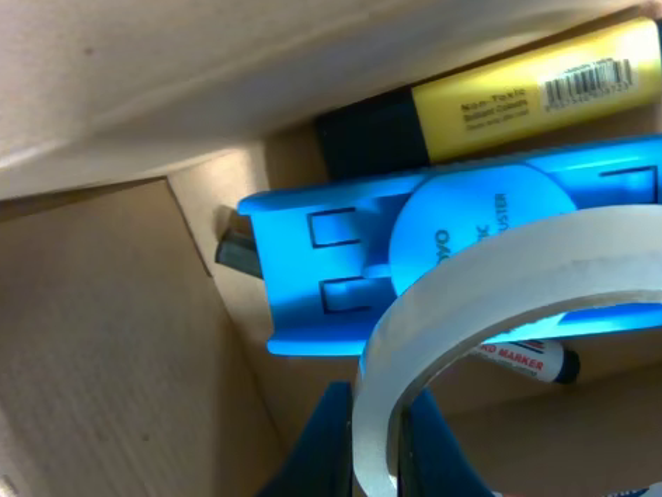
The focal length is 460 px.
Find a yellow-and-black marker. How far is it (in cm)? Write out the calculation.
Pixel: (591, 76)
Edges: (493, 64), (516, 139)
Size in the image = √((516 − 493)² + (139 − 64)²) = 78 px
Real size ≈ 2.3 cm
Distance = focal length × real size / size in the image = 460 × 2.3 / 78 = 13.6 cm
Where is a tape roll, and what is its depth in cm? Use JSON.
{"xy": [600, 257], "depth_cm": 5.9}
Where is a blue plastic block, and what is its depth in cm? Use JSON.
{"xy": [355, 236], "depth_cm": 13.6}
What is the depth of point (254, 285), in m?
0.18
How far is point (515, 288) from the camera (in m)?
0.06
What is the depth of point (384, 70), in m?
0.10
